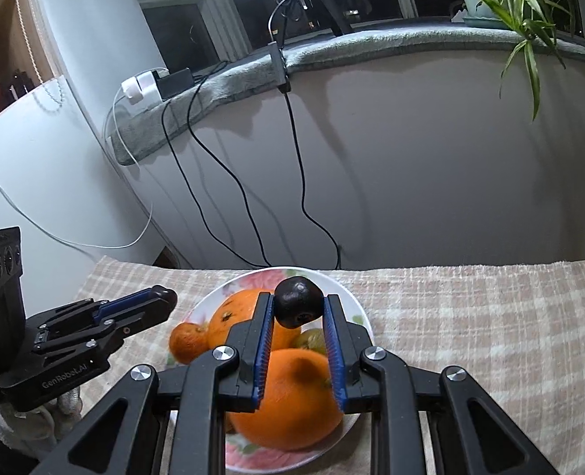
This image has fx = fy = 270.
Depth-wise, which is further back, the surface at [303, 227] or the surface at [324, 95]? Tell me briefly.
The surface at [303, 227], it's more distant.

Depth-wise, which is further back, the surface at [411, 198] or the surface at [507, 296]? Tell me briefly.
The surface at [411, 198], it's more distant.

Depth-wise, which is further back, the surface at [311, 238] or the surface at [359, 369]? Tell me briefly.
The surface at [311, 238], it's more distant.

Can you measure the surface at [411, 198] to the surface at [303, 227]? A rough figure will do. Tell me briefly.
roughly 20cm

